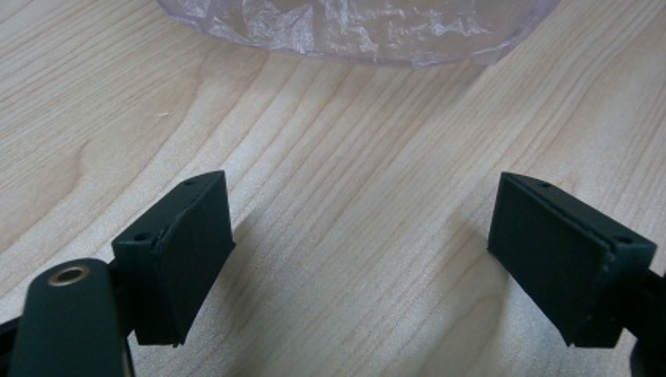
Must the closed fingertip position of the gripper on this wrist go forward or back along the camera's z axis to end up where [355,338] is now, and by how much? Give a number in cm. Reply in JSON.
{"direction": "back", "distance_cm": 2.0}

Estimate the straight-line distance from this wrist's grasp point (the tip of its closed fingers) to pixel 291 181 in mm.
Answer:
26

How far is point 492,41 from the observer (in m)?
0.143

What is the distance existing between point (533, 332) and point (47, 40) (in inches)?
8.19

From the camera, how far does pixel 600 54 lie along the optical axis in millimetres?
140

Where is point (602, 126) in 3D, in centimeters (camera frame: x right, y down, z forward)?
(9.9, -2.3, 12.5)

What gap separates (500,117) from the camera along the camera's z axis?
12.6 centimetres

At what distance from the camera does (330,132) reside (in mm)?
123

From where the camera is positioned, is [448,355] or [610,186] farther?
[610,186]

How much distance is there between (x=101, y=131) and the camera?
12.3 centimetres

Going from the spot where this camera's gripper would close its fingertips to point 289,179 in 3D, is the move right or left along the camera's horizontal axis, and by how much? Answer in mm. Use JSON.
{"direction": "left", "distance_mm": 24}

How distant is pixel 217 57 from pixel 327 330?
0.368ft

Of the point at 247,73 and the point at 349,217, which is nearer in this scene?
the point at 349,217

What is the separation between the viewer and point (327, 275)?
0.101 metres

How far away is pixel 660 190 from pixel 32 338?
168 mm

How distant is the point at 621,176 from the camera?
0.116 meters

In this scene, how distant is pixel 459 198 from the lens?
112mm

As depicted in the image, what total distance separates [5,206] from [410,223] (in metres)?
0.131

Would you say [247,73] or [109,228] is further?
[247,73]

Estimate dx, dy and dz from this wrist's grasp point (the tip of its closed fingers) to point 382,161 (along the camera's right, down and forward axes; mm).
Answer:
(7, -17, 4)

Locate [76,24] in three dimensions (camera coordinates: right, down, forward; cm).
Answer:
(-11.0, -7.1, 14.5)

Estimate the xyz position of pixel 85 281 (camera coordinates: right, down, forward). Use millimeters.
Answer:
(-44, 17, 60)

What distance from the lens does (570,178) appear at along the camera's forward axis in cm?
11.5

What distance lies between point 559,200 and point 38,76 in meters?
0.181

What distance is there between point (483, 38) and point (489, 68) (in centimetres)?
1.7
